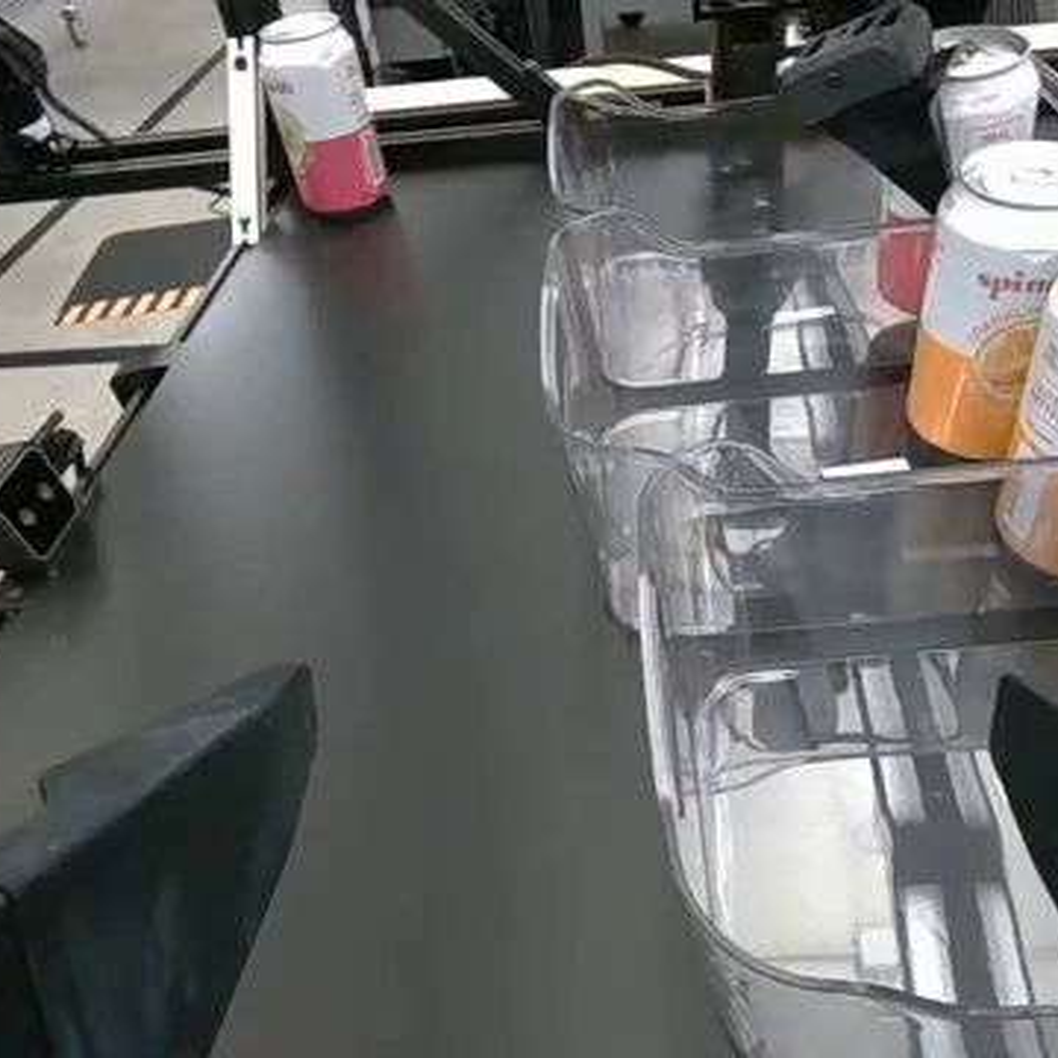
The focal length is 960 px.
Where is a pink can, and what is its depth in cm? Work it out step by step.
Position in the image: (307, 45)
Opposite edges: (278, 124), (367, 103)
Size in pixels = √((367 − 278)² + (124 − 103)²) = 91 px
Physical size ≈ 6.5 cm
Distance = focal length × physical size / size in pixels = 960 × 6.5 / 91 = 68.6 cm
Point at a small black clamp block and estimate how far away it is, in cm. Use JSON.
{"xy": [13, 504], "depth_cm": 43.6}
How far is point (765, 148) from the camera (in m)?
0.702
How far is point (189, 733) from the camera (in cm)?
8.4
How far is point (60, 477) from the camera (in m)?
0.477
